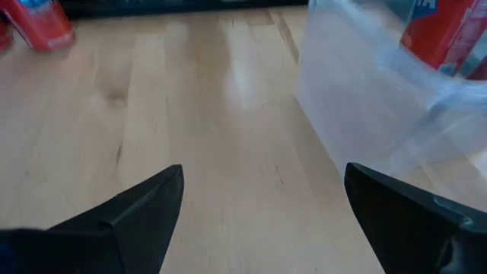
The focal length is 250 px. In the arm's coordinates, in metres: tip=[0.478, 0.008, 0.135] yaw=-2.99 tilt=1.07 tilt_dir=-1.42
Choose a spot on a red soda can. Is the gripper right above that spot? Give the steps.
Red soda can: at (445, 29)
Going straight down, the gripper lands at: (252, 260)
Error right in the image ≈ 0.192 m
Error up in the image ≈ 0.186 m
Image right, in the arm's axes = (cos(yaw), sin(yaw)) = (cos(-2.99), sin(-2.99)) = (-0.989, -0.151)
Image up, in the arm's axes = (-sin(yaw), cos(yaw)) = (0.151, -0.989)
Move = error right * image right + error up * image up = 0.192 * (-0.989, -0.151) + 0.186 * (0.151, -0.989) = (-0.162, -0.213) m
Target = tip + move = (0.478, 0.008) + (-0.162, -0.213) = (0.316, -0.205) m
Distance to move = sqrt((-0.162)^2 + (-0.213)^2) = 0.268 m
Lined up (within 0.02 m)? 0.268 >= 0.02, so no
